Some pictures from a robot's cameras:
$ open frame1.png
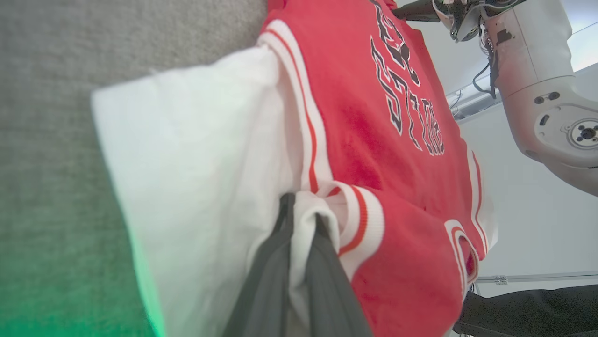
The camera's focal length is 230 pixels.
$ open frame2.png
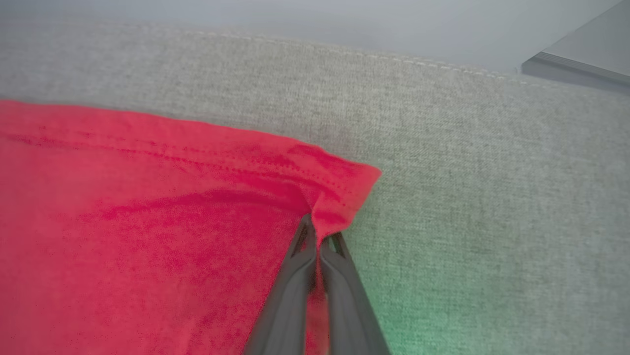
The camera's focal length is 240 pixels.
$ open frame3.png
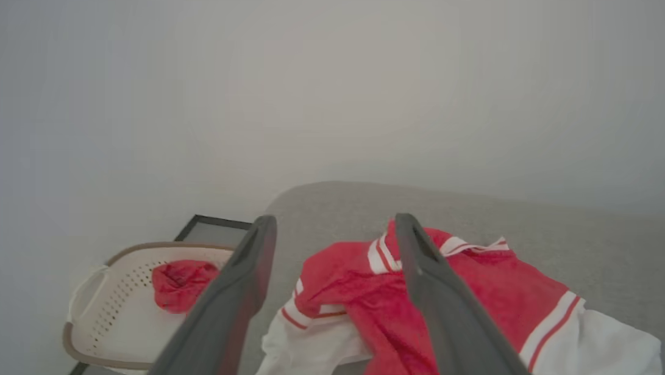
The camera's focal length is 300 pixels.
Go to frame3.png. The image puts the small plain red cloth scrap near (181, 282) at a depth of 63.3 centimetres.
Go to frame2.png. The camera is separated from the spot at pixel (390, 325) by 11.9 centimetres.
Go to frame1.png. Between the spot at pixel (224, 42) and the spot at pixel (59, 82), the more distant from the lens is the spot at pixel (224, 42).
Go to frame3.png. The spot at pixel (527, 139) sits 49.3 centimetres from the camera.
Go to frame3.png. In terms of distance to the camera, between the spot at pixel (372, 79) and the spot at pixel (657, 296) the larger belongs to the spot at pixel (372, 79).
